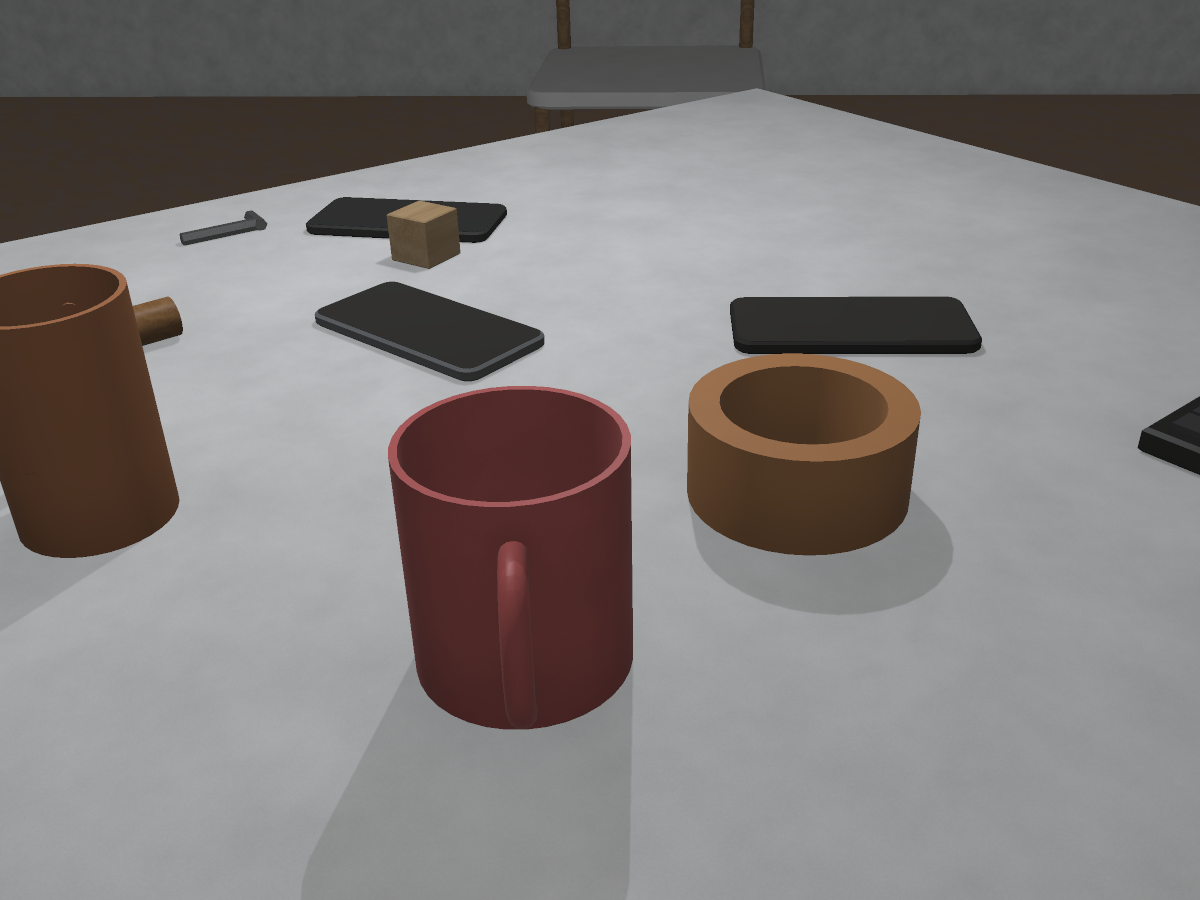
what depth is the spot at x=1, y=201 at
Roughly is fine. About 313 centimeters from the camera.
Is the mug at x=78, y=414 in front of the phone at x=375, y=210, as seen from the camera? (yes/no) yes
How far does the block at x=423, y=234 lie from the point of view of this shot? Roughly is fine. That's 80 centimeters.
Can you tell how far the spot at x=26, y=144 is from the camera? Roughly is fine. About 362 centimeters.
Say the depth of the spot at x=386, y=323. Roughly is fine. Somewhere near 72 centimeters.
Quick one: depth of the spot at x=566, y=643? Roughly is fine. The camera is 41 centimeters from the spot at x=566, y=643.
What's the distance from my viewpoint to the spot at x=174, y=401? Roughly is fine. About 65 centimeters.
